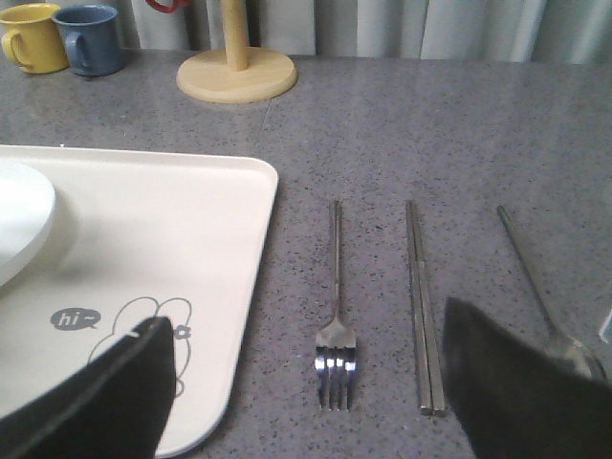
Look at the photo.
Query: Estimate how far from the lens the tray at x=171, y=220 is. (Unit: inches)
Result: 15.0 inches.
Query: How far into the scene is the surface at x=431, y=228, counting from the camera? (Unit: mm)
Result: About 376 millimetres from the camera.
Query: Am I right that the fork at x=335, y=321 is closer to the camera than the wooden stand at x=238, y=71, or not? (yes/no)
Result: yes
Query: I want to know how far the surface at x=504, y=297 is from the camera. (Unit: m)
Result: Somewhere near 0.321 metres.
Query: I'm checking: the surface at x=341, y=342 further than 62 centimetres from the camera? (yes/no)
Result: no
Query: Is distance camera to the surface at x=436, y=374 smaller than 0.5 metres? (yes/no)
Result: yes
